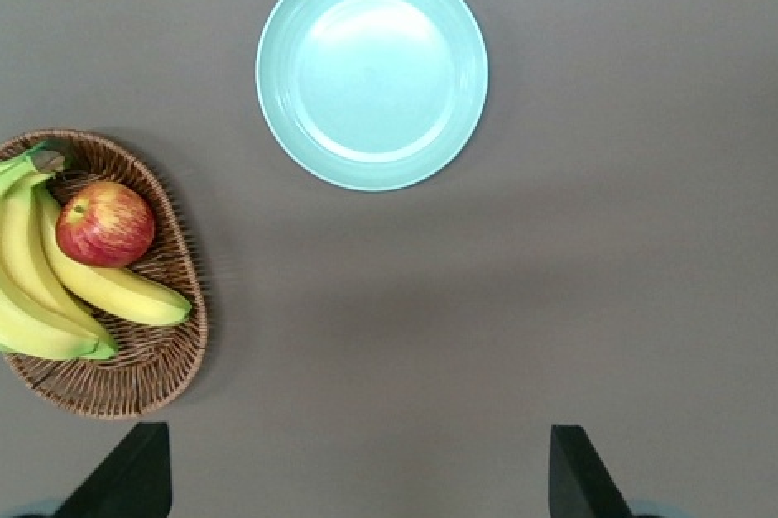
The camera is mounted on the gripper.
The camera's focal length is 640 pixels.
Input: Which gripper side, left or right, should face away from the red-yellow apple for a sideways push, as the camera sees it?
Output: Right.
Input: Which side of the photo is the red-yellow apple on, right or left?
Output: Left.
